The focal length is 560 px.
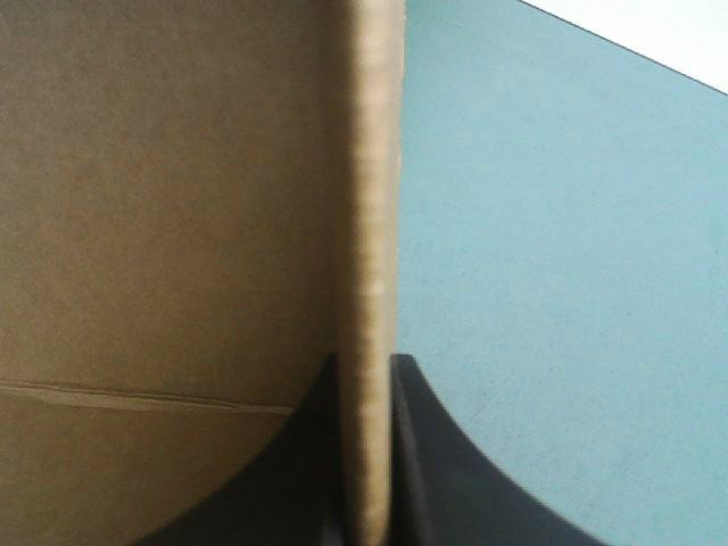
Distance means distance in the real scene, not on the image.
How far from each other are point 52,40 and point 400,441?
0.419 feet

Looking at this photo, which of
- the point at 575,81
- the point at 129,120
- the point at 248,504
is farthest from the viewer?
the point at 575,81

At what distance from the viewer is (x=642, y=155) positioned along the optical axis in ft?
1.41

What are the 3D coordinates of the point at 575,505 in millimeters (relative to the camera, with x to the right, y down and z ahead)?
(128, 156, 342)

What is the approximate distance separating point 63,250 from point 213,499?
0.355ft

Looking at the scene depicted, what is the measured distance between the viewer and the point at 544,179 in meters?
0.41

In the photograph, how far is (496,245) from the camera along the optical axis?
1.285 ft

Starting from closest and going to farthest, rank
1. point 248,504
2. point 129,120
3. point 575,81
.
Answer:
point 248,504, point 129,120, point 575,81

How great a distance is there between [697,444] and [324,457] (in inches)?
14.61

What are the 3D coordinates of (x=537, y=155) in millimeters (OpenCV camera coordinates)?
(129, -68, 418)

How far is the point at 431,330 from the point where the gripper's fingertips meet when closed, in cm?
24.9

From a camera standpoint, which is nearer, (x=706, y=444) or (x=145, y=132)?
(x=145, y=132)

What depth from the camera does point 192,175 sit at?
14.8 cm

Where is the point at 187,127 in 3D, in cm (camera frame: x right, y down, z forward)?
(-4.5, -3.0, 14.5)

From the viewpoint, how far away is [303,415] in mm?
92

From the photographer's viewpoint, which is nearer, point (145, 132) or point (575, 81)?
point (145, 132)

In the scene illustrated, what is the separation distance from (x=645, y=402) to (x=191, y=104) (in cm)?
34.7

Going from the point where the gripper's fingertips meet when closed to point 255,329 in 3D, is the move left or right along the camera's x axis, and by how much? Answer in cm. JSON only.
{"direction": "left", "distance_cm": 3.2}

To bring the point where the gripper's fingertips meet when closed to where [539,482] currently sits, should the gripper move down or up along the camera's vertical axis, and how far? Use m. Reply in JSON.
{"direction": "down", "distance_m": 0.111}

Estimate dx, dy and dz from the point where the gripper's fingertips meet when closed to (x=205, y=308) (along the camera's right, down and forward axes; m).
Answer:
(-0.046, -0.015, 0.036)

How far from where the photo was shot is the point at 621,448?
356mm

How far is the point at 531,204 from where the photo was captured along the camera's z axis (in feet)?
1.33

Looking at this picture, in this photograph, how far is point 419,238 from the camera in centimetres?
38.6

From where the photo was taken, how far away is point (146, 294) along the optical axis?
157 mm

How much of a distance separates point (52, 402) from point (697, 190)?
0.44 metres

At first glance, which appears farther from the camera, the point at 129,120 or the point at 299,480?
the point at 129,120
